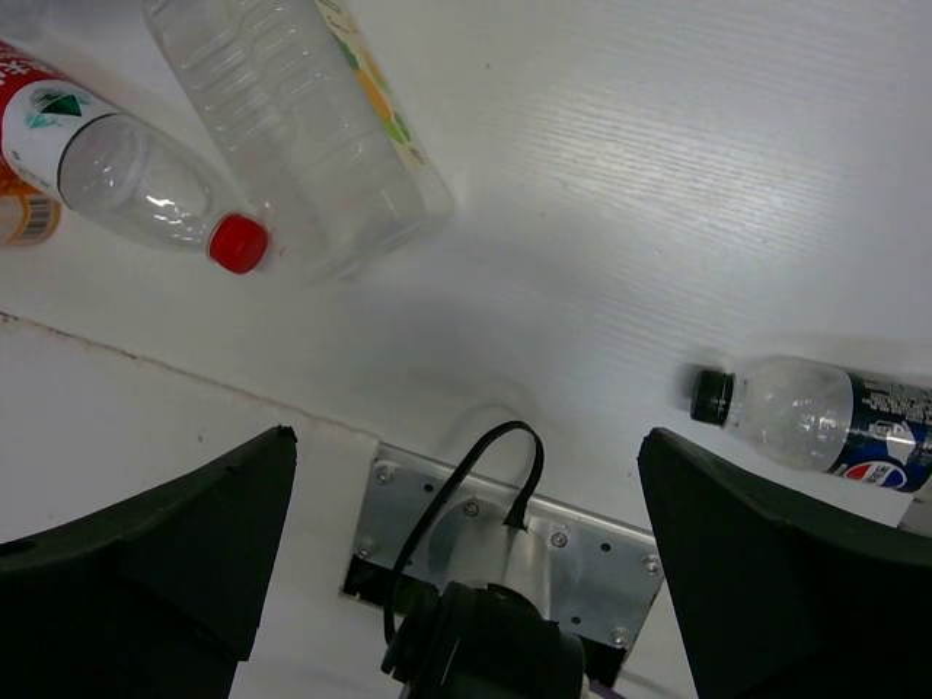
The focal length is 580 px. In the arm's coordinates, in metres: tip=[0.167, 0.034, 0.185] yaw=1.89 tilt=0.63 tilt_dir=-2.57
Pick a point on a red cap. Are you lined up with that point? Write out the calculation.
Red cap: pixel (238, 248)
Going straight down, the gripper lands at: (530, 311)
Offset right in the picture ≈ -0.161 m
Offset up in the picture ≈ 0.039 m
Picture right, in the arm's axes = (cos(yaw), sin(yaw)) = (cos(1.89), sin(1.89)) = (-0.314, 0.949)
Picture up, in the arm's axes = (-sin(yaw), cos(yaw)) = (-0.949, -0.314)
Move = offset right × picture right + offset up × picture up = -0.161 × (-0.314, 0.949) + 0.039 × (-0.949, -0.314) = (0.014, -0.165) m
New position = tip + move = (0.167, 0.034) + (0.014, -0.165) = (0.181, -0.131) m
Distance to move = √(0.014² + (-0.165)²) = 0.166 m
Lined up (within 0.02 m)? 0.166 ≥ 0.02, so no
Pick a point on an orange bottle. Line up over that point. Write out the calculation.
Orange bottle: pixel (31, 217)
Going straight down, the gripper lands at: (530, 311)
Offset right in the picture ≈ -0.311 m
Offset up in the picture ≈ 0.057 m
Picture right, in the arm's axes = (cos(yaw), sin(yaw)) = (cos(1.89), sin(1.89)) = (-0.314, 0.949)
Picture up, in the arm's axes = (-sin(yaw), cos(yaw)) = (-0.949, -0.314)
Move = offset right × picture right + offset up × picture up = -0.311 × (-0.314, 0.949) + 0.057 × (-0.949, -0.314) = (0.044, -0.313) m
New position = tip + move = (0.167, 0.034) + (0.044, -0.313) = (0.211, -0.279) m
Distance to move = √(0.044² + (-0.313)²) = 0.316 m
Lined up before the move (within 0.02 m)? 0.316 ≥ 0.02, so no
